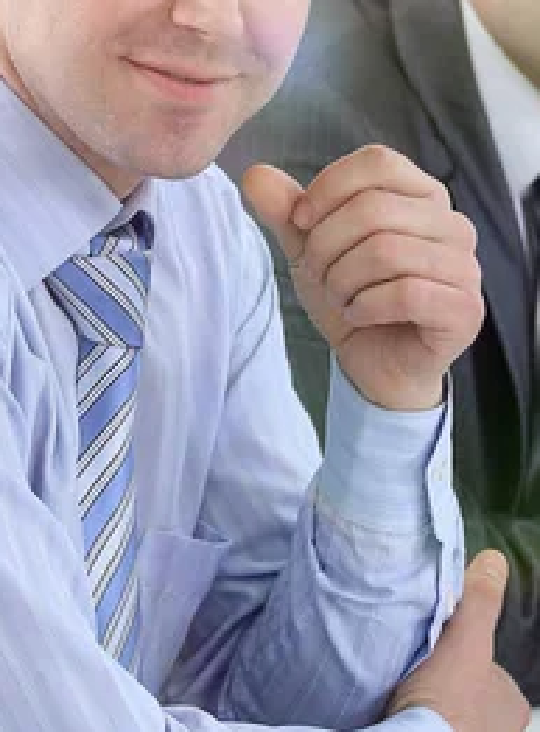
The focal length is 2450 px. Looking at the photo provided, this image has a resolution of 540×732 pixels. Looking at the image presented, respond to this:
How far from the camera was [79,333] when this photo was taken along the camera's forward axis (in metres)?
1.56

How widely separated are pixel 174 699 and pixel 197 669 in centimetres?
3

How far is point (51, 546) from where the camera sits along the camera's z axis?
133 cm

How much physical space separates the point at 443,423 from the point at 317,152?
1.99ft

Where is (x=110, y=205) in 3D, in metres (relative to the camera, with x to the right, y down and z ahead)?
(-0.10, -0.10, 1.57)

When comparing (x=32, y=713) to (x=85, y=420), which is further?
(x=85, y=420)

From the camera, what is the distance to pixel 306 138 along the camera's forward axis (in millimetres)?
2288

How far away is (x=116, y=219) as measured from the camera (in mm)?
1613

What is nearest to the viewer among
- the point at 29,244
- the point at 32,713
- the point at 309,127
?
the point at 32,713

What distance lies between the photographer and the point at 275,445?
1.80 metres

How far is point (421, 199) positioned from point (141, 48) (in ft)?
0.76

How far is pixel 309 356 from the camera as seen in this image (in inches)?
81.9

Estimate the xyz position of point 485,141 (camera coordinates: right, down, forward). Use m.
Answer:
(0.21, -0.22, 2.36)

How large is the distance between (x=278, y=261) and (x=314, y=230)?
0.47 metres

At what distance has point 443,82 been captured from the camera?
238 cm

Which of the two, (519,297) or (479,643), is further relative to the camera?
(519,297)

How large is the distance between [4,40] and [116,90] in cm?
9

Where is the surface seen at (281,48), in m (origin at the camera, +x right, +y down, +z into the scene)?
(0.01, -0.21, 1.60)

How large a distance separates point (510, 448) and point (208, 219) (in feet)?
2.26

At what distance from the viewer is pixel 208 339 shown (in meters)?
1.76

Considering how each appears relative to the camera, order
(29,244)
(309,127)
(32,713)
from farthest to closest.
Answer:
(309,127) > (29,244) > (32,713)

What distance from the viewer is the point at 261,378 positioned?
181 cm

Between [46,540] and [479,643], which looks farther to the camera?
[479,643]
